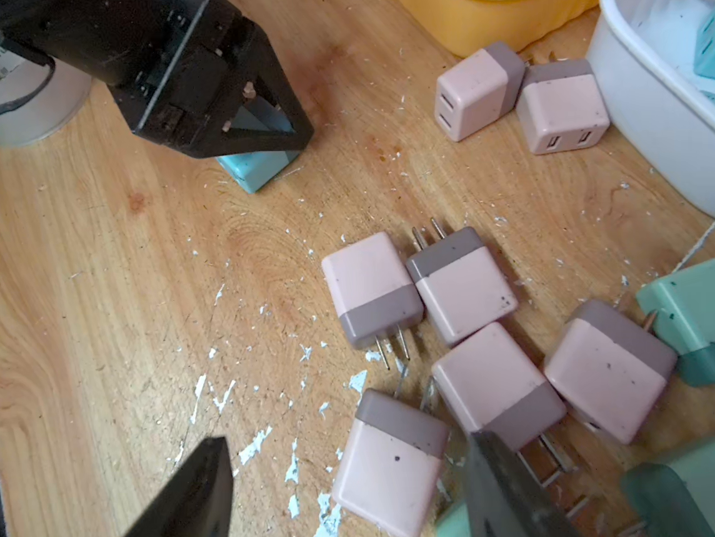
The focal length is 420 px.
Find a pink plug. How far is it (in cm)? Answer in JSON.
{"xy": [388, 482], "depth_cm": 17.8}
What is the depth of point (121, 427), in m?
0.228
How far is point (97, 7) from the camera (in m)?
0.169
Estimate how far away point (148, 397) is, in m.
0.232
